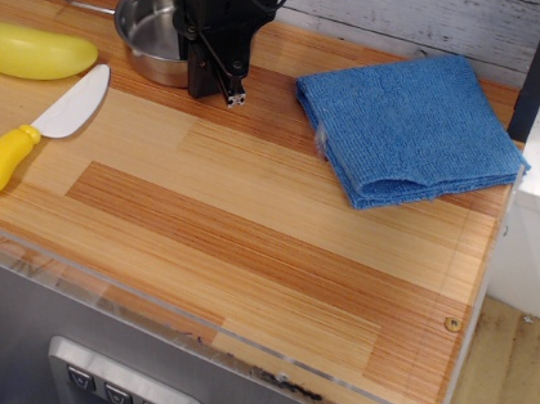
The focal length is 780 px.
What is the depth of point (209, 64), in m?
0.455
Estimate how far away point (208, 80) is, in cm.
48.2
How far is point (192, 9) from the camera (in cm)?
44.8
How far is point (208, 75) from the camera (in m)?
0.463
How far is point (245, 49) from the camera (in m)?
0.436
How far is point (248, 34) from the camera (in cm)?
44.3
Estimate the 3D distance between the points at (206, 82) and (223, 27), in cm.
4.9
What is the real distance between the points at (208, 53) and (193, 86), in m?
0.034
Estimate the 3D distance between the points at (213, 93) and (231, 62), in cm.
6.6
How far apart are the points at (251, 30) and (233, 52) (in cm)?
2.0
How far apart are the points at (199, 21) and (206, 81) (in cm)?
5.3
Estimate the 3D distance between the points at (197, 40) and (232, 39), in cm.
5.5
